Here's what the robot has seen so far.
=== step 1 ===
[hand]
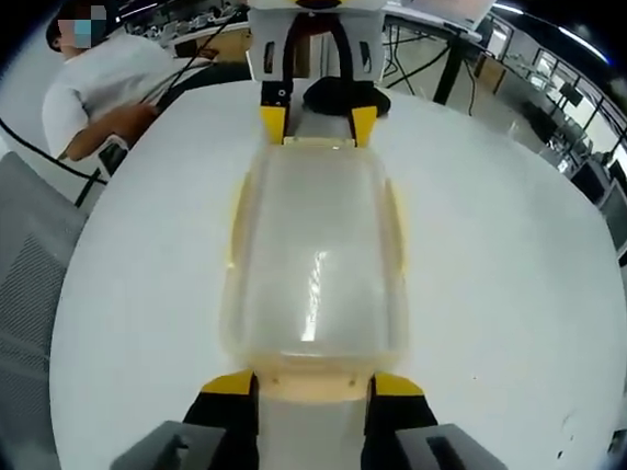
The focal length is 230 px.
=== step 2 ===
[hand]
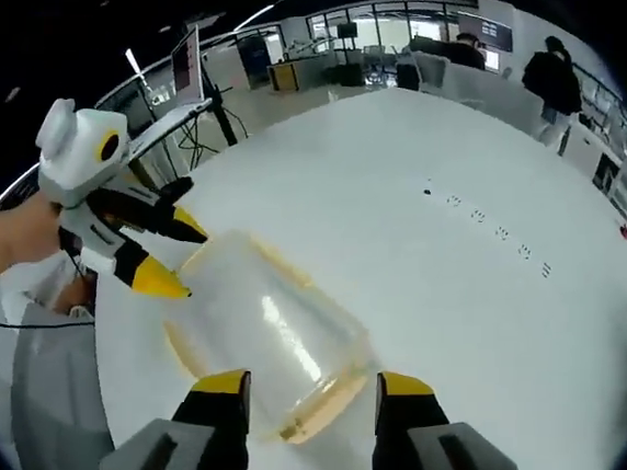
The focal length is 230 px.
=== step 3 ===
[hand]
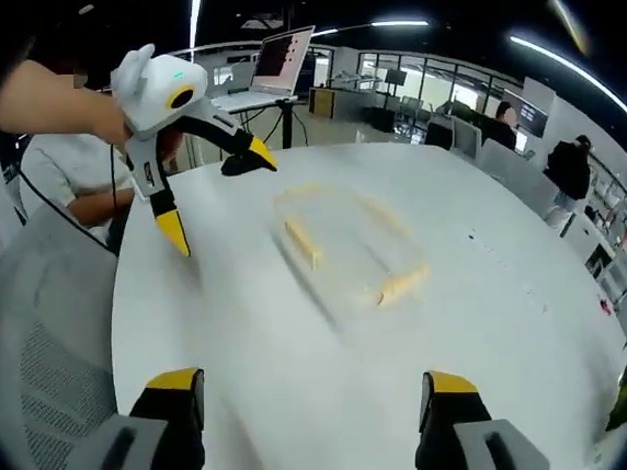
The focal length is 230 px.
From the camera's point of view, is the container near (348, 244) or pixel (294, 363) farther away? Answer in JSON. {"value": "container near (348, 244)"}
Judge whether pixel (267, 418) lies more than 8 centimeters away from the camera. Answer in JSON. {"value": true}
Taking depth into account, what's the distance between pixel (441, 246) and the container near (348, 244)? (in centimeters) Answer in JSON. {"value_cm": 16.7}
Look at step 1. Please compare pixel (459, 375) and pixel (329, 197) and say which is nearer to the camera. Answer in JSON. {"value": "pixel (459, 375)"}
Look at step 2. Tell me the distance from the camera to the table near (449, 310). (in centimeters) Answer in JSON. {"value_cm": 19.1}
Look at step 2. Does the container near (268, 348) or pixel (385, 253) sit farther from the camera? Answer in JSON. {"value": "pixel (385, 253)"}
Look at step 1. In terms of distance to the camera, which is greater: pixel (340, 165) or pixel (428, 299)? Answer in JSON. {"value": "pixel (340, 165)"}
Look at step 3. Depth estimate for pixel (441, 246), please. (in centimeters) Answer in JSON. {"value_cm": 34.3}
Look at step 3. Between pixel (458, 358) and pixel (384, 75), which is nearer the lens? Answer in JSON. {"value": "pixel (458, 358)"}
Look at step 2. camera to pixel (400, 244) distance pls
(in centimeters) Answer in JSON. {"value_cm": 25.6}
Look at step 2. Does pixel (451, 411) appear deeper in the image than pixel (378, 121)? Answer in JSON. {"value": false}
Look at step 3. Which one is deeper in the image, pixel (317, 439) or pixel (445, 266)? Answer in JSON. {"value": "pixel (445, 266)"}
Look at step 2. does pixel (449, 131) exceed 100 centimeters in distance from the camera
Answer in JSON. {"value": false}
